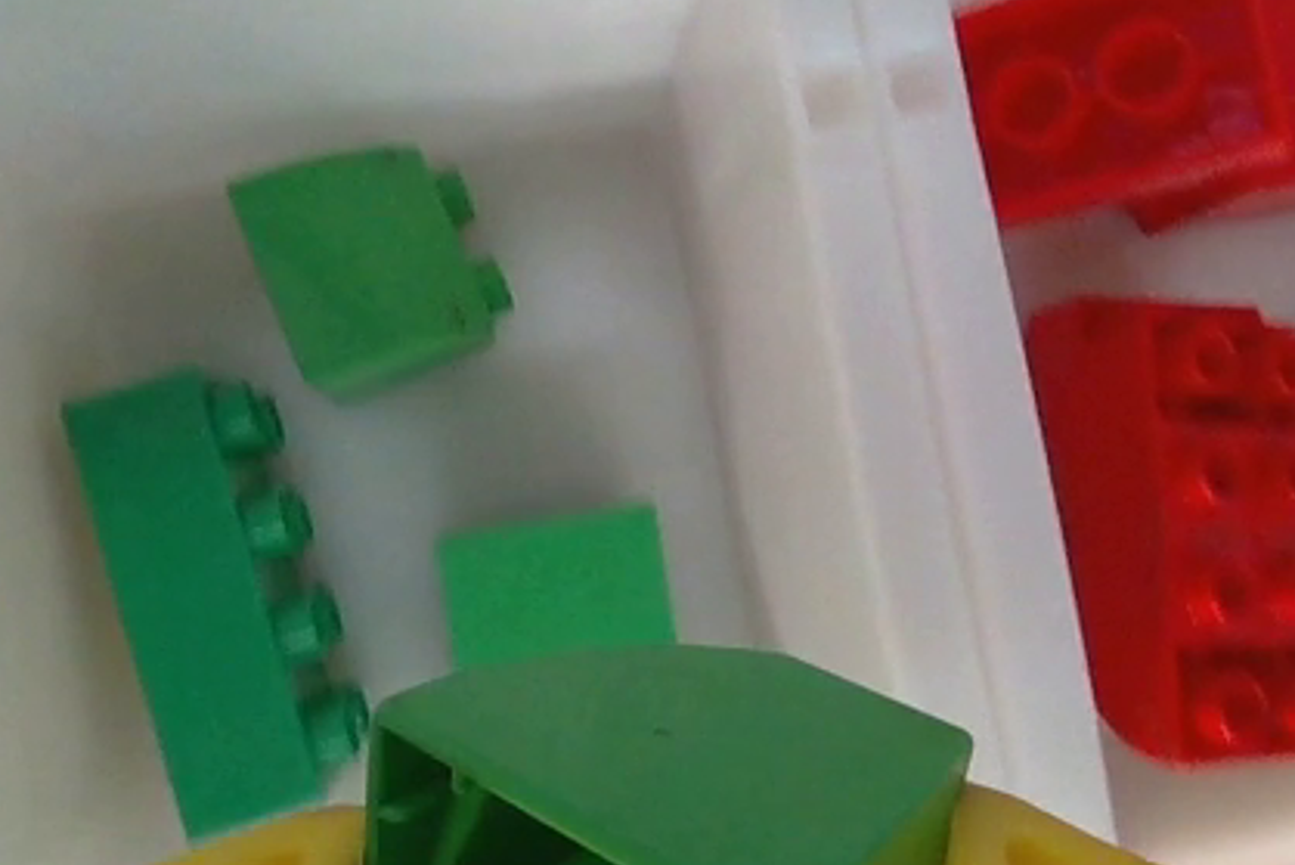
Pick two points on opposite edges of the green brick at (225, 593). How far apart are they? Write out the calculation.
True size ≈ 2.4 cm
Endpoints: (125, 623), (297, 572)
Size in the image = sqrt((297 - 125)^2 + (623 - 572)^2) = 179 px
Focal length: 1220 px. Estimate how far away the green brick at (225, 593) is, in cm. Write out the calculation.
Distance from the camera = focal length * true size / size in the image = 1220 * 2.4 / 179 = 16.4 cm
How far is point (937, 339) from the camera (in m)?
0.133
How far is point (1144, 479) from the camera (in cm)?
16.9
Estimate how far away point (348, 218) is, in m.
0.177
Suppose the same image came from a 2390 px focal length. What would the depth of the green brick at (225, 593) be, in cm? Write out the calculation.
Distance from the camera = focal length * true size / size in the image = 2390 * 2.4 / 179 = 32.0 cm
